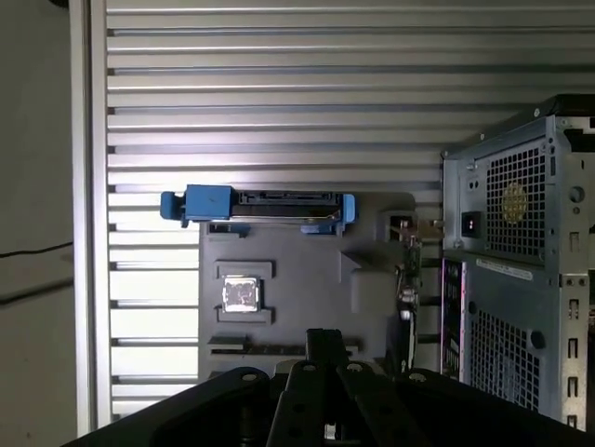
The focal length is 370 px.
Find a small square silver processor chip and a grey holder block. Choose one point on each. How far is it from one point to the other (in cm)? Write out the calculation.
Small square silver processor chip: pixel (240, 289), depth ≈ 35.7 cm
Grey holder block: pixel (258, 269), depth ≈ 35.9 cm
Difference across the image ≈ 2.6 cm
Depth difference = 35.9 − 35.7 = 0.2 cm
Total distance = √(difference across the image² + depth difference²) = √(2.6² + 0.2²) = 2.6 cm
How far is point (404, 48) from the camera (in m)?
0.37
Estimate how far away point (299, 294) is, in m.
0.37
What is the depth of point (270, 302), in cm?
36.9
